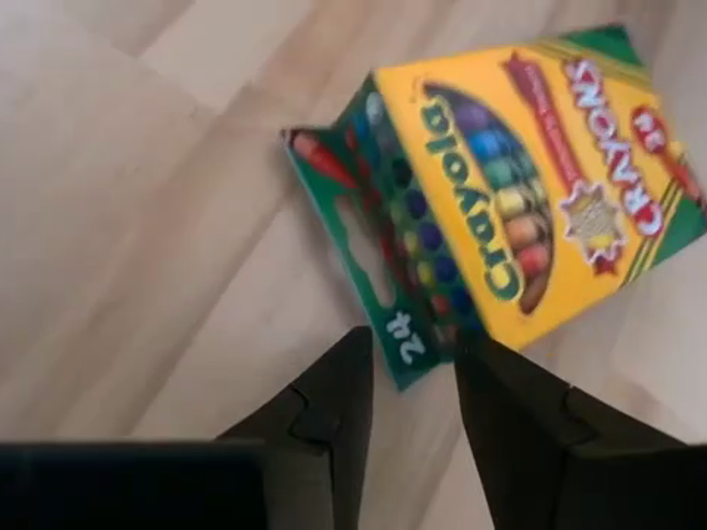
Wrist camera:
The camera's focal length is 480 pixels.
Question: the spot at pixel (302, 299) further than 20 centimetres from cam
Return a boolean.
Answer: False

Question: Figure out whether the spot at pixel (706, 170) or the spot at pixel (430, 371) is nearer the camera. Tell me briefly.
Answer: the spot at pixel (430, 371)

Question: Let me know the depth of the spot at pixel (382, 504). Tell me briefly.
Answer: Close to 11.2 centimetres.

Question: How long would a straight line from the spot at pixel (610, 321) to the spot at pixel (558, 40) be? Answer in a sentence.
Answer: It comes to 8.9 centimetres.

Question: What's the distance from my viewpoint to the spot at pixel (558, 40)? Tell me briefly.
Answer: Close to 13.2 centimetres.

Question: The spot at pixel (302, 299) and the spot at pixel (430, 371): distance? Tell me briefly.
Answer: About 3.9 centimetres, straight-line.

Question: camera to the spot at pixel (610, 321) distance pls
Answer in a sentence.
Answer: The depth is 15.2 centimetres.

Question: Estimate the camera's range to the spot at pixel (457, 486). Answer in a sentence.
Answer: I'd say 12.0 centimetres.

